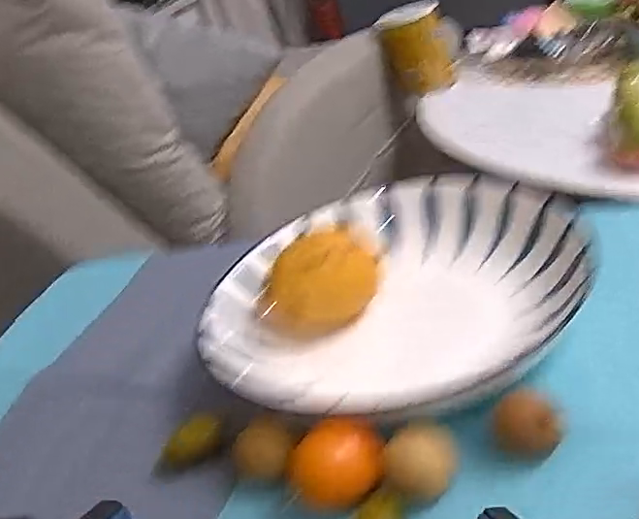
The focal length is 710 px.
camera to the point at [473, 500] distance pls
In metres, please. I'd say 0.246 metres.
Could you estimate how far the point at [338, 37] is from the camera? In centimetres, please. Looks like 246.1 centimetres.
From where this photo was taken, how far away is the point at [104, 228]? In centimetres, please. Around 66.5 centimetres.
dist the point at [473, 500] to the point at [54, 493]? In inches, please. Somewhere around 7.6 inches.
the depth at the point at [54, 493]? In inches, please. It's about 12.2 inches away.
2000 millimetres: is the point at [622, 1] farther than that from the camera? no
